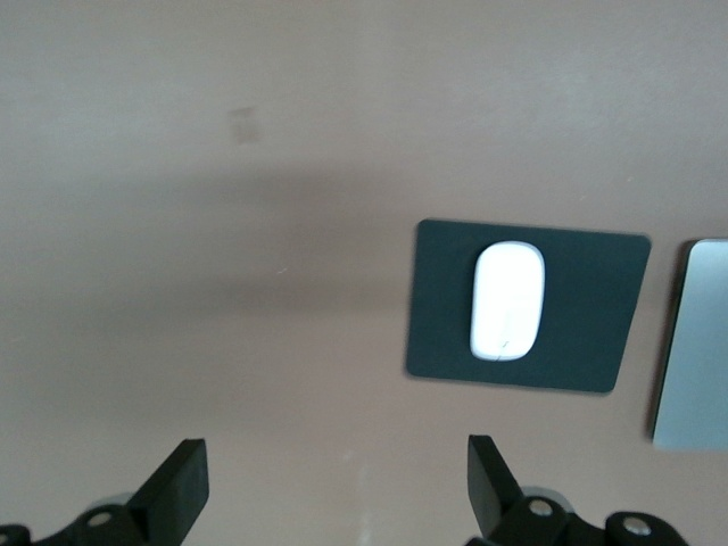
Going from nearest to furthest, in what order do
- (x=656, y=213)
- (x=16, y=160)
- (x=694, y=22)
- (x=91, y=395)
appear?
(x=694, y=22) → (x=656, y=213) → (x=16, y=160) → (x=91, y=395)

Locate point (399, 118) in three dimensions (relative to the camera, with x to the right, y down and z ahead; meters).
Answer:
(0.027, -0.134, 0.371)

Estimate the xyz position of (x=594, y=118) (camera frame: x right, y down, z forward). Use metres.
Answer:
(0.186, -0.130, 0.359)

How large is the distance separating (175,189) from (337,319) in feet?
0.64

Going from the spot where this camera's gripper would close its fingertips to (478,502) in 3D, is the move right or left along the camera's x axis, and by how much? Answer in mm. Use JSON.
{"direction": "right", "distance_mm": 45}

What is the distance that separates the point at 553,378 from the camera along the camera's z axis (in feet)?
1.44

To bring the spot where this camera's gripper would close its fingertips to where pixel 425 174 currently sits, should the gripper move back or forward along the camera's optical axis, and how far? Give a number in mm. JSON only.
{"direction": "forward", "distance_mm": 220}

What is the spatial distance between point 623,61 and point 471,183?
14.7 cm

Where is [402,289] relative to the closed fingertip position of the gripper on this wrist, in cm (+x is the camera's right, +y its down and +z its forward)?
(4.3, -5.1, 25.6)

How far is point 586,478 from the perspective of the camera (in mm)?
471

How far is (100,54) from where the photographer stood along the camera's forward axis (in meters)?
0.37

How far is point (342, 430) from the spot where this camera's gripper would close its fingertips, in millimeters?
330

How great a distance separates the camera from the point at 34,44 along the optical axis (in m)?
0.38

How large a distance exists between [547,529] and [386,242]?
324 millimetres

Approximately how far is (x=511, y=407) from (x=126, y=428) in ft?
1.41

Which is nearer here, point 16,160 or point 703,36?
point 703,36

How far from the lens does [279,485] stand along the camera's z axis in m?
0.51

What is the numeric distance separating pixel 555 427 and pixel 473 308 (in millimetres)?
165

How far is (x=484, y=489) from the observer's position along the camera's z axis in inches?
5.03

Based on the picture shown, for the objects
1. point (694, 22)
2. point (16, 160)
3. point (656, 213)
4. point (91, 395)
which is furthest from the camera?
point (91, 395)

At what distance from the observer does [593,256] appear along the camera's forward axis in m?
0.40

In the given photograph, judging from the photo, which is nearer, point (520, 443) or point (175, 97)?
point (175, 97)

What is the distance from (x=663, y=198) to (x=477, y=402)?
0.25 metres

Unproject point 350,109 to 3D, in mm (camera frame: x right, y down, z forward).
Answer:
(-14, -142, 372)

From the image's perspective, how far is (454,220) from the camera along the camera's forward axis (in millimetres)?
396

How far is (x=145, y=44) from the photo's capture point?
36.9 centimetres

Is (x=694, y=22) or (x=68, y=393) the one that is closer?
(x=694, y=22)
